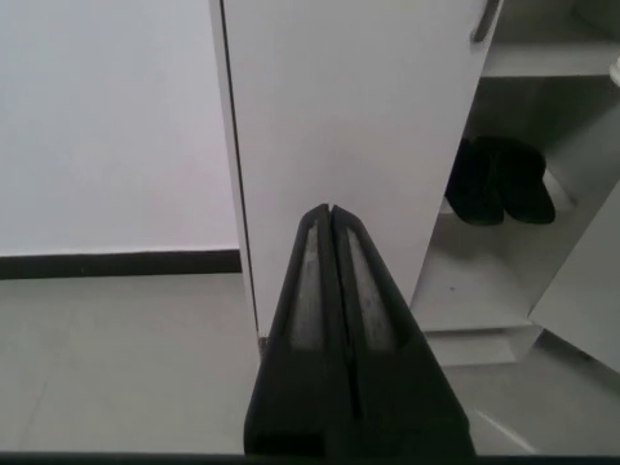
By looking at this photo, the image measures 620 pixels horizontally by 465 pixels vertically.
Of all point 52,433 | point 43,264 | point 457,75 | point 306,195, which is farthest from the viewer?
point 43,264

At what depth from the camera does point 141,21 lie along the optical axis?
60.1 cm

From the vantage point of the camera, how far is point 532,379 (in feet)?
2.725

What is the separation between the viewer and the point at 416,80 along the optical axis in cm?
41.1

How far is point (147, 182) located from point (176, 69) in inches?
9.27

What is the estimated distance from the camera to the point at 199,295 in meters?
0.922

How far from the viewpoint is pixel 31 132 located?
70.5 cm

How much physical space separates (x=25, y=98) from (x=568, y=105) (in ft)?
2.778

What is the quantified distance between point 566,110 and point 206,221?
66.1 cm

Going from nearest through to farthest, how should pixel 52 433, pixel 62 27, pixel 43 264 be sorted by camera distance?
pixel 62 27
pixel 52 433
pixel 43 264

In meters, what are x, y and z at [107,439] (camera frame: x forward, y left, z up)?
(0.710, 0.348, -0.357)

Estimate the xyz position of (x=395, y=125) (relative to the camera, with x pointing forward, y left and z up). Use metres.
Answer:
(0.442, -0.088, 0.110)

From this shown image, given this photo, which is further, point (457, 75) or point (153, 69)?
point (153, 69)

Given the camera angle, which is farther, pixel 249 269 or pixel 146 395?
pixel 146 395

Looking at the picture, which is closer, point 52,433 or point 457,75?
point 457,75

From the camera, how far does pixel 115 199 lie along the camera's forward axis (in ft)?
2.675

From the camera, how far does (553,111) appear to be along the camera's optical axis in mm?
688

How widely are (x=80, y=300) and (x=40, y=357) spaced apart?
137 millimetres

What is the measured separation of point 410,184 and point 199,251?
0.558 meters

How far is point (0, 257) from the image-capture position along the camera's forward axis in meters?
0.887

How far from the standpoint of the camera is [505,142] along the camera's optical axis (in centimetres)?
70.6

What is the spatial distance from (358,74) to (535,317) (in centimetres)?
55.2

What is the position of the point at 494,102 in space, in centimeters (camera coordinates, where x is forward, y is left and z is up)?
(74.0, -31.5, 22.3)
